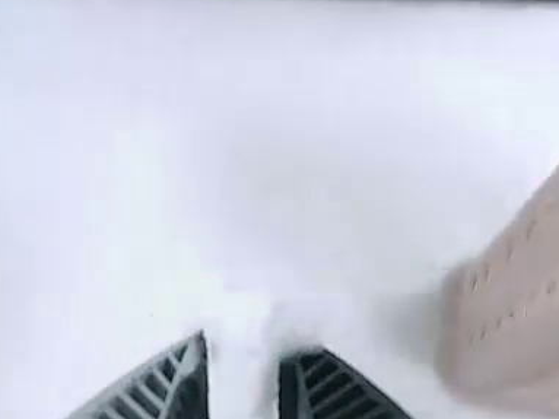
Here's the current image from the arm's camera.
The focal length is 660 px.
Prompt: If I drew a straight line from the surface at x=521, y=148 to the surface at x=158, y=164, how long would it be? Reply in plain English.
Response: That's roughly 16.9 centimeters.

Prompt: Which is more close to camera, the surface at x=418, y=27 or the surface at x=44, y=362? Reply in plain English.
Response: The surface at x=44, y=362, I think.

Prompt: Estimate the camera's range to the surface at x=69, y=196. Reply in plain English.
Response: That's 29.4 centimeters.

Prompt: What distance is the surface at x=521, y=148 from the camera at? Reply in plain English.
Response: Roughly 32.0 centimeters from the viewpoint.

Prompt: What's the depth of the surface at x=158, y=164 in this frame? Reply in plain English.
Response: It's roughly 30.3 centimeters from the lens.

